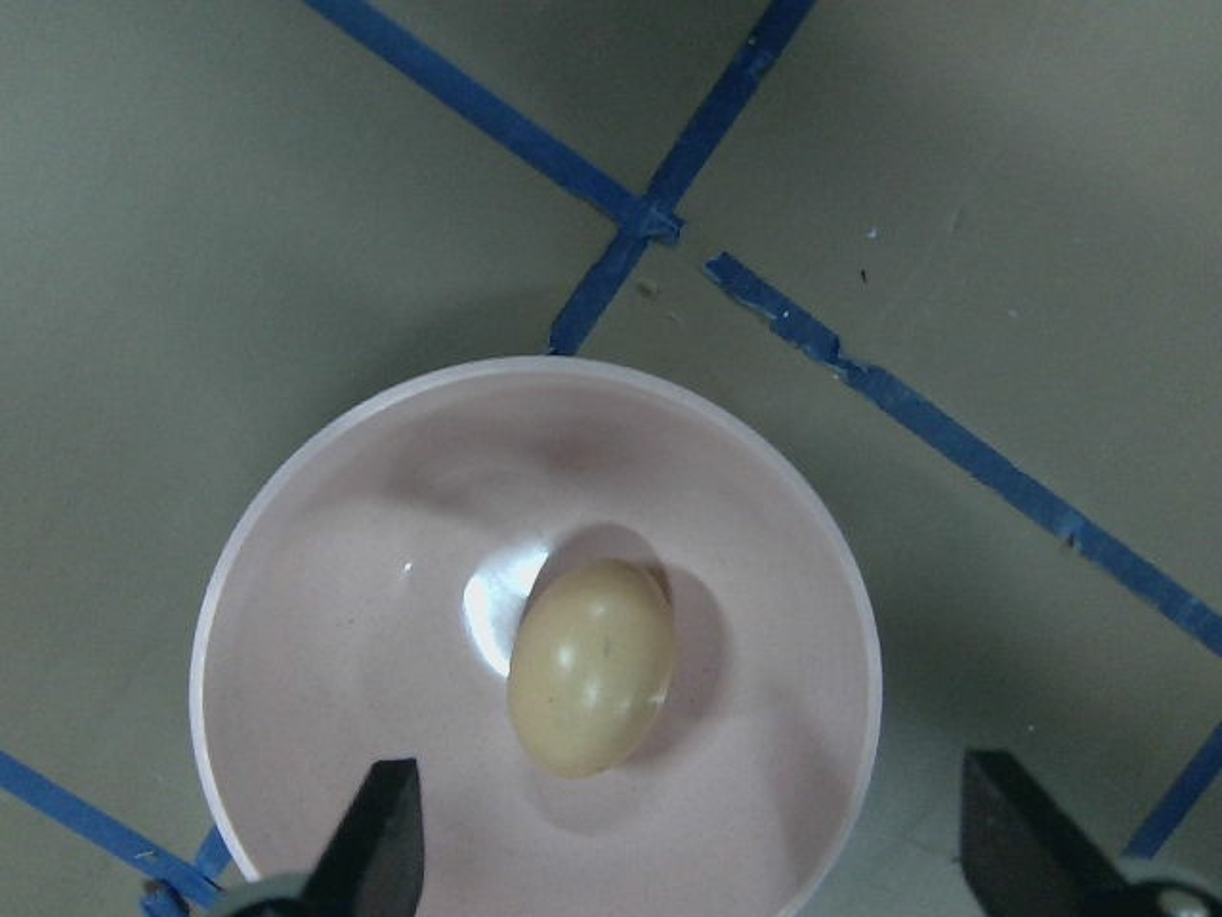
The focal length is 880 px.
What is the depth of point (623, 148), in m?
0.24
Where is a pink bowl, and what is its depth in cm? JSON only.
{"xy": [375, 577], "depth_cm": 23.4}
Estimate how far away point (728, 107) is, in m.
0.24
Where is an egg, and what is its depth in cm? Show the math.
Location: (592, 663)
Edges: (563, 776), (617, 560)
Size in pixels = √((617 - 563)² + (776 - 560)²) = 223 px
Real size ≈ 5.6 cm
Distance from the camera = focal length · real size / size in pixels = 880 · 5.6 / 223 = 22.1 cm
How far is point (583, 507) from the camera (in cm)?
24.3
